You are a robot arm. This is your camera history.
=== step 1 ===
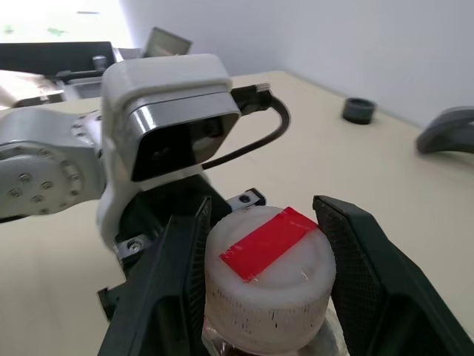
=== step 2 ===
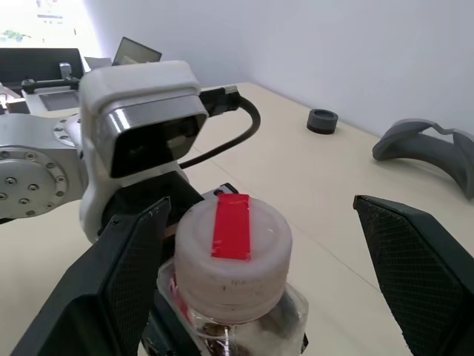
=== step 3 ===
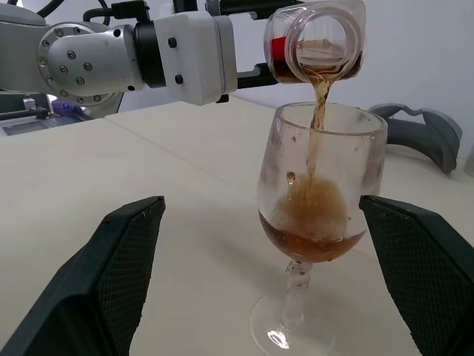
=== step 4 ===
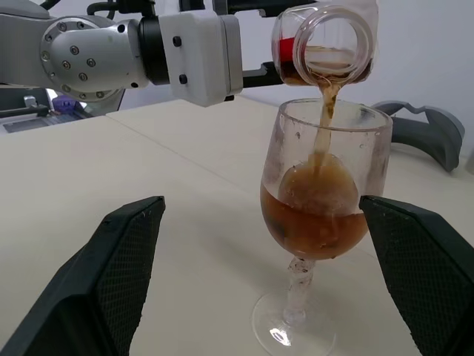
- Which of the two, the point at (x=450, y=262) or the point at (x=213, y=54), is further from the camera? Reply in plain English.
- Looks like the point at (x=213, y=54).
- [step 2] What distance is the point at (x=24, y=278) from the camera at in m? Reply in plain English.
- Maybe 0.276 m.
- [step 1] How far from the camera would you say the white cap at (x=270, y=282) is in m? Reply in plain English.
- The white cap at (x=270, y=282) sits about 0.075 m away.
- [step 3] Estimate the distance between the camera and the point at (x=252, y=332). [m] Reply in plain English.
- It's roughly 0.229 m from the lens.
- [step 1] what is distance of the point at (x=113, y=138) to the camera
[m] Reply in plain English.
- About 0.114 m.
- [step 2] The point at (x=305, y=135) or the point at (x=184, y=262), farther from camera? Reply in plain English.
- The point at (x=305, y=135), it's more distant.
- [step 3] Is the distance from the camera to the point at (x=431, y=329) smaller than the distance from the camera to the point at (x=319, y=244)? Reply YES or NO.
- YES.
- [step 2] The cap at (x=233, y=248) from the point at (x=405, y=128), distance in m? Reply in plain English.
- roughly 0.499 m
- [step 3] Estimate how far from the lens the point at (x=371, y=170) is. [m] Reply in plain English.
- 0.151 m, roughly.
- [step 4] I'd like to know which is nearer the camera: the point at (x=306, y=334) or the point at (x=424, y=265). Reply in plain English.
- the point at (x=424, y=265)
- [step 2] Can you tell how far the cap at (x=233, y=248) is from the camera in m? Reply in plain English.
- Looks like 0.091 m.
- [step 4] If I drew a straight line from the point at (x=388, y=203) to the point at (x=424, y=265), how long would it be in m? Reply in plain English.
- The distance is about 0.022 m.
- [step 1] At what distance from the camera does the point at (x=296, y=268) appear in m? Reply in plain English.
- About 0.078 m from the camera.
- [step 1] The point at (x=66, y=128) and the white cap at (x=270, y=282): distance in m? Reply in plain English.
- Estimated: 0.163 m.
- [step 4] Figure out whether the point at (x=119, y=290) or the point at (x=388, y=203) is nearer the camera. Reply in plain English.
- The point at (x=119, y=290) is closer.
